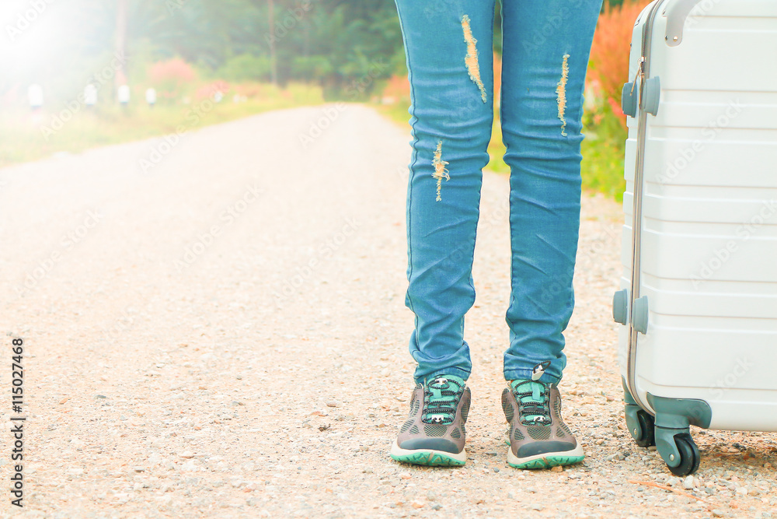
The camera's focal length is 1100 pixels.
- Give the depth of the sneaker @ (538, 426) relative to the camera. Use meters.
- 1.37 meters
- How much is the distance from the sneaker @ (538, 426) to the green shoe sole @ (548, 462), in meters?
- 0.05 meters
